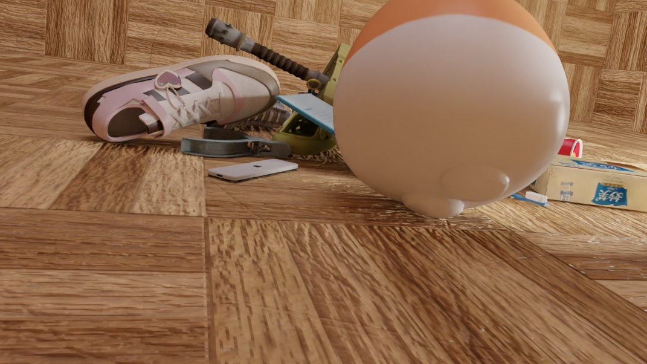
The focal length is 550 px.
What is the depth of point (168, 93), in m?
0.767
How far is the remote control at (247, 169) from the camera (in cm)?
73.5
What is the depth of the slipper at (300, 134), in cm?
96.0
